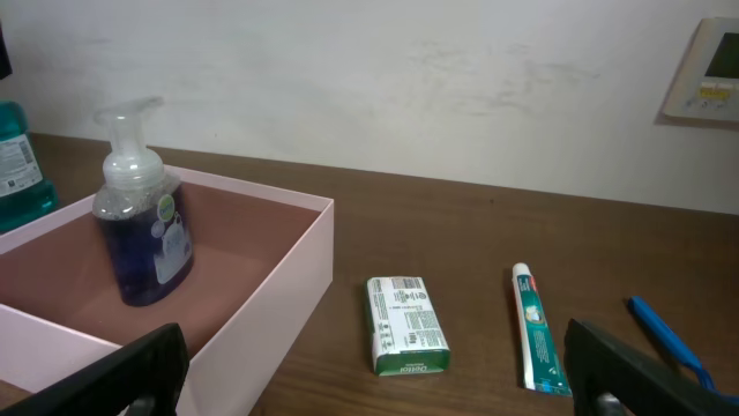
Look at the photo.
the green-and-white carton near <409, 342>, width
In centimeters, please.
5.3 cm or so.
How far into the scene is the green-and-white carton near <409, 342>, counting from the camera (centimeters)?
Maybe 28.1 cm.
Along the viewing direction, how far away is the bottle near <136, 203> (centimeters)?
Somewhere near 29.5 cm.
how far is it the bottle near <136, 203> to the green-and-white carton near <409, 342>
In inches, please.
Roughly 9.4 in in a straight line.
